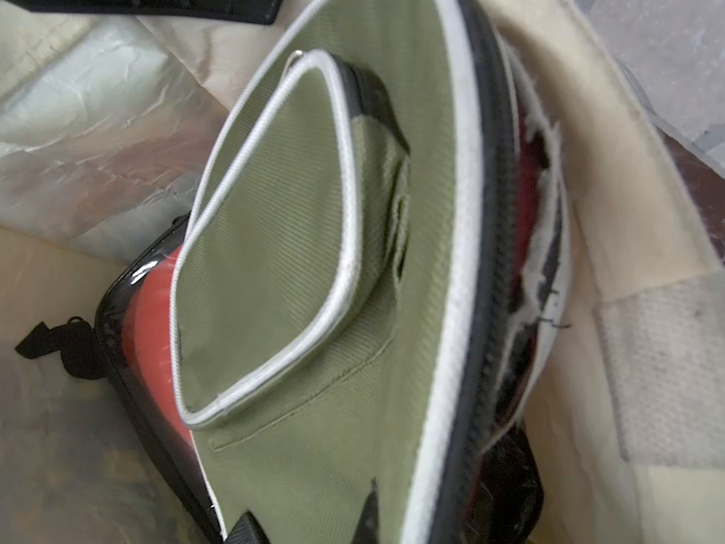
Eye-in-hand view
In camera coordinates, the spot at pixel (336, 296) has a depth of 11 centimetres.
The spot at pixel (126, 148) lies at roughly 21 centimetres from the camera.
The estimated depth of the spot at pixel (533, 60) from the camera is 9 centimetres.
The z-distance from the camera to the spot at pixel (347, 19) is 12 centimetres.
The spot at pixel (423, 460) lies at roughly 6 centimetres from the camera.
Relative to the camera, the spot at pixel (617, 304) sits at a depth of 8 centimetres.
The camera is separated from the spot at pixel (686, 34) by 37 centimetres.
